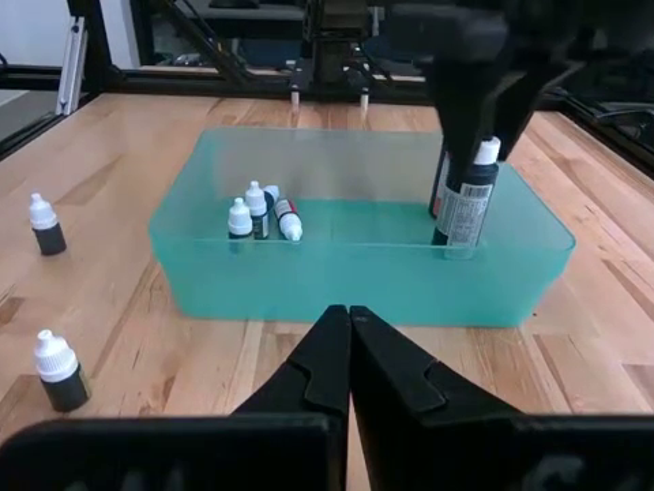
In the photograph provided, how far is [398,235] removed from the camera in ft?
1.260

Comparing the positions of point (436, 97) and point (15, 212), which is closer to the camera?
point (436, 97)

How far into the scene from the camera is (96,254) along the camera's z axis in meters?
0.340

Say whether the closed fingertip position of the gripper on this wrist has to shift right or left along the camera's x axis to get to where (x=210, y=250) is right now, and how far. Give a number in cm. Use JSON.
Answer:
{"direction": "left", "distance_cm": 7.2}

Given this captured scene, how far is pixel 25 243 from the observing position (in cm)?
34.7

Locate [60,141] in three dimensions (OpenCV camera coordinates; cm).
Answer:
(-32.7, -12.8, 52.5)

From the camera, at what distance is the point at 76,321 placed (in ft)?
0.917

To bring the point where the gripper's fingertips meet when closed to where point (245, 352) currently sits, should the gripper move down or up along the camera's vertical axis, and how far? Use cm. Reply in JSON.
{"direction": "down", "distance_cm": 4.6}

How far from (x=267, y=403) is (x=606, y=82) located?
406.0cm

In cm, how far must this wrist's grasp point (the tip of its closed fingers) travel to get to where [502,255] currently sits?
17.3

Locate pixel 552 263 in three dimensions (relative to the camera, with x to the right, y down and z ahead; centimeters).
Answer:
(12.9, 1.1, 25.9)

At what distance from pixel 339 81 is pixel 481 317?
0.508m

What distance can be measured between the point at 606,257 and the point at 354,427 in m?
0.277

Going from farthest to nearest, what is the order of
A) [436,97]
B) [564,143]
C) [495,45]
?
[564,143] → [436,97] → [495,45]

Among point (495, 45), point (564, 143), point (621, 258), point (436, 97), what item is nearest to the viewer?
point (495, 45)

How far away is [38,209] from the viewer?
1.030ft

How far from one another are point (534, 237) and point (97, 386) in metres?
0.289

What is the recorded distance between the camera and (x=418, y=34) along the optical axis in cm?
21.4

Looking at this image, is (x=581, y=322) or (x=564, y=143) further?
(x=564, y=143)

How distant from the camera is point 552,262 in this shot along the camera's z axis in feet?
0.850

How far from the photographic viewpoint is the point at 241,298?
0.896 feet

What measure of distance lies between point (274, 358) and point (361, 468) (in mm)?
82

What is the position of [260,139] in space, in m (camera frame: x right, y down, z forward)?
(-0.058, -0.093, 0.386)

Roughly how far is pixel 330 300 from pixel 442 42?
0.155m

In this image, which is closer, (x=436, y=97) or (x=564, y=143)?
(x=436, y=97)

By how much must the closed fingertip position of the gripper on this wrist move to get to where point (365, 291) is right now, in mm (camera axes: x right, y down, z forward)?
(18, 9, 162)

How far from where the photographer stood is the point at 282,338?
278 millimetres
